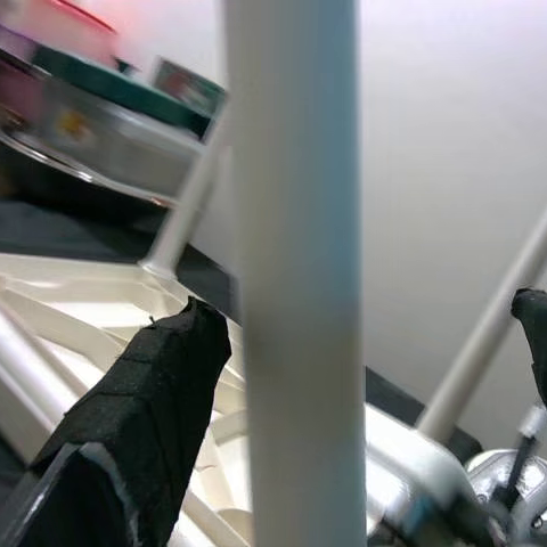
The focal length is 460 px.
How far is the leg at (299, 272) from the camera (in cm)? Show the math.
Real size ≈ 2.6 cm
Edge pixels: (235, 274), (360, 272)
Size in pixels = √((360 − 235)² + (274 − 272)²) = 125 px
Depth = focal length × real size / size in pixels = 460 × 2.6 / 125 = 9.6 cm
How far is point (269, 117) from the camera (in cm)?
8.5
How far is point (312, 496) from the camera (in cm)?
10.2
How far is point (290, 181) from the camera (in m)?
0.087
